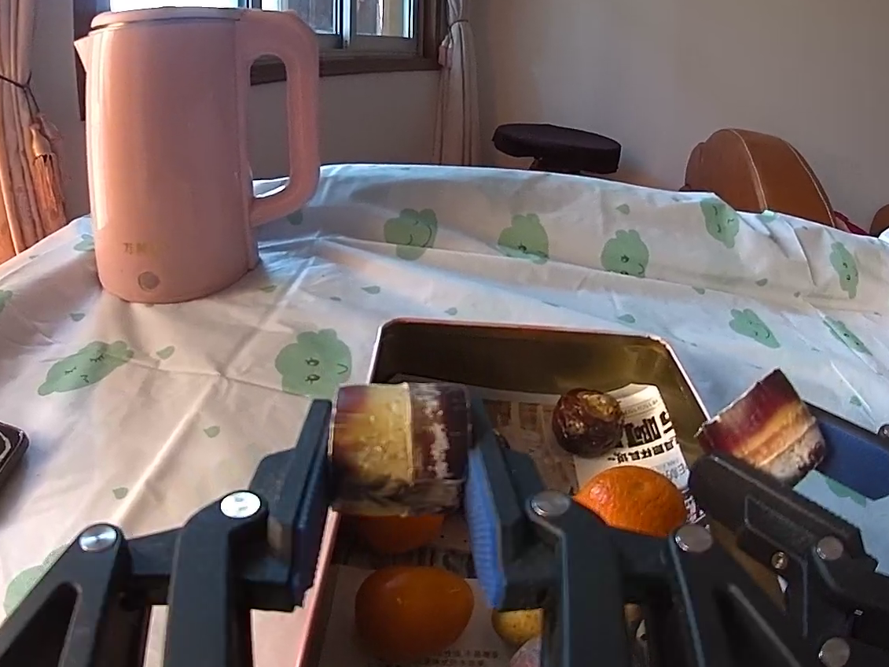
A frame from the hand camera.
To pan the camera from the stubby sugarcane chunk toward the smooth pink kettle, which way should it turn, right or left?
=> left
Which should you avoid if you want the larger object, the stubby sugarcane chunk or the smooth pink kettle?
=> the stubby sugarcane chunk
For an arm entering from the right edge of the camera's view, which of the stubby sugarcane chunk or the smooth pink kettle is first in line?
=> the stubby sugarcane chunk
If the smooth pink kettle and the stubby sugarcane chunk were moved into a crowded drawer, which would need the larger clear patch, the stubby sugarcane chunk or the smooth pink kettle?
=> the smooth pink kettle
